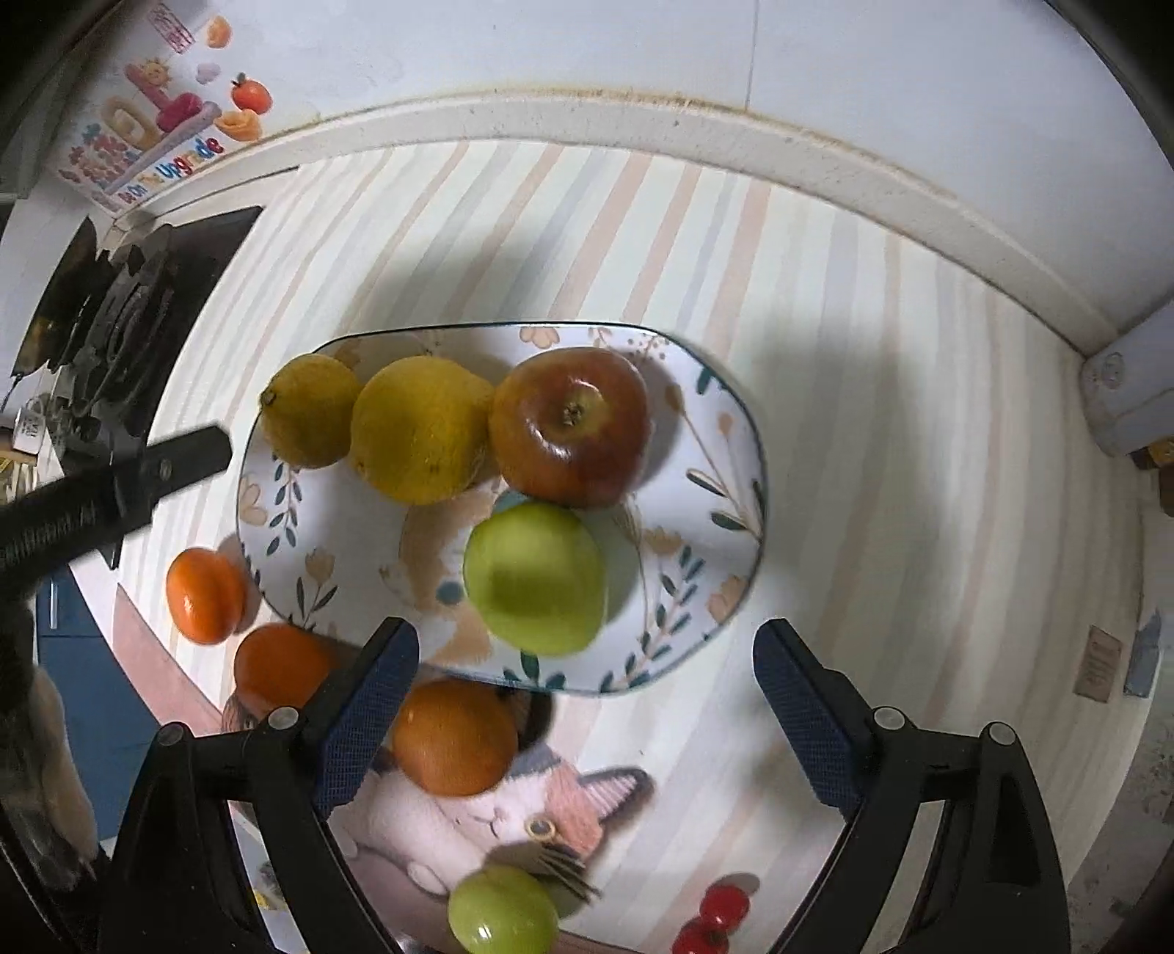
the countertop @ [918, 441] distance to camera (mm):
192
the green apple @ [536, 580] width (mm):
51
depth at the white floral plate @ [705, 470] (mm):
192
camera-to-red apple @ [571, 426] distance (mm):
153
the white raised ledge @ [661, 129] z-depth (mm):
220
